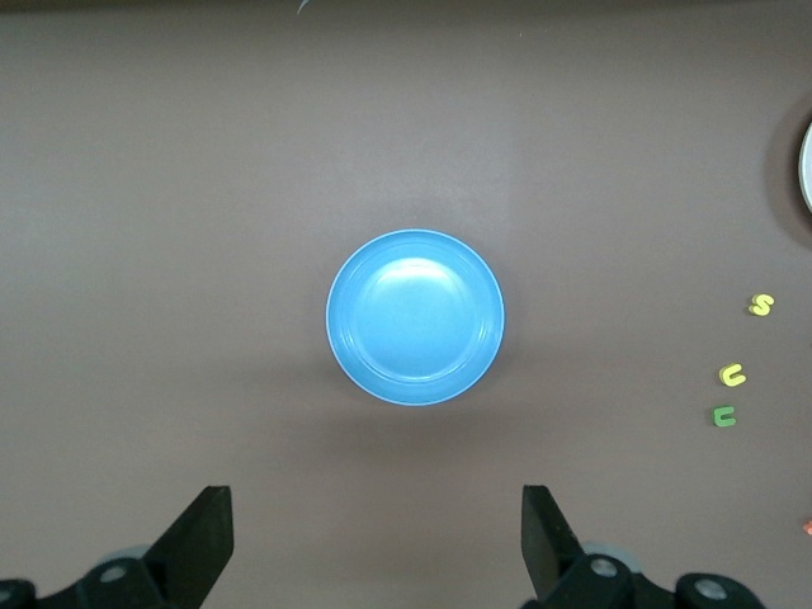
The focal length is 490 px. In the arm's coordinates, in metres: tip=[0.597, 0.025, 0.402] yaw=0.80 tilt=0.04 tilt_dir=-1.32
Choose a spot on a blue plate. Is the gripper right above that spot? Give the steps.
Blue plate: pixel (416, 317)
Spot straight below the gripper: (408, 322)
Error right in the picture ≈ 0.010 m
Error up in the picture ≈ 0.004 m
Picture right, in the arm's axes = (cos(yaw), sin(yaw)) = (cos(0.80), sin(0.80)) = (0.697, 0.717)
Picture up, in the arm's axes = (-sin(yaw), cos(yaw)) = (-0.717, 0.697)
Move = error right × picture right + error up × picture up = 0.010 × (0.697, 0.717) + 0.004 × (-0.717, 0.697) = (0.004, 0.010) m
Goal = tip + move = (0.597, 0.025) + (0.004, 0.010) = (0.601, 0.035) m
Length of the move = √(0.004² + 0.010²) = 0.011 m
Lined up (within 0.02 m)? 0.011 < 0.02, so yes
